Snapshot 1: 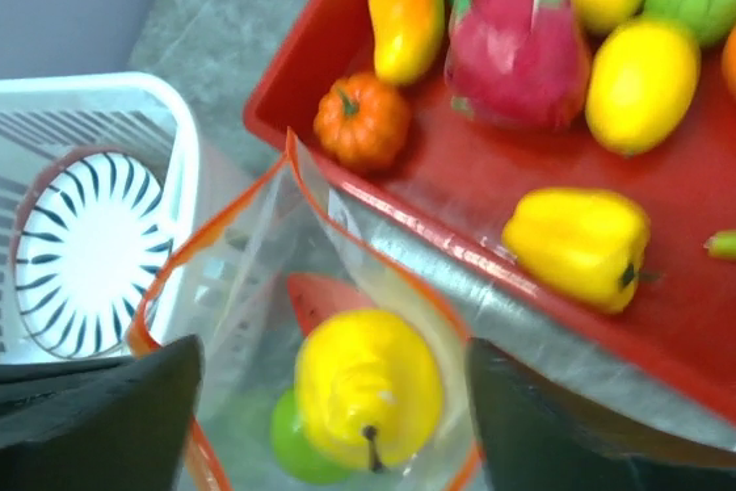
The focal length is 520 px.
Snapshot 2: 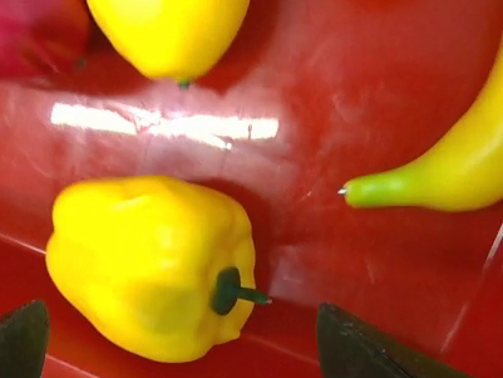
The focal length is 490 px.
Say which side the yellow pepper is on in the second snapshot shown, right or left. left
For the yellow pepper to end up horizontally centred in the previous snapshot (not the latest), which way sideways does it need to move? left
